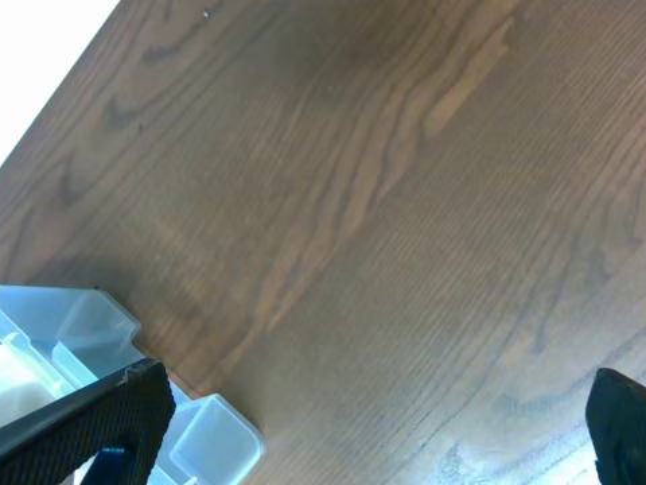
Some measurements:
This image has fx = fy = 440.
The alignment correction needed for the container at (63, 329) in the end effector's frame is 10in to the left and 6in down.
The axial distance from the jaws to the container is 9in.
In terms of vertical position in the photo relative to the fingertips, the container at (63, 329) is further up.
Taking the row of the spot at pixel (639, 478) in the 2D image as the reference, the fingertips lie above it.
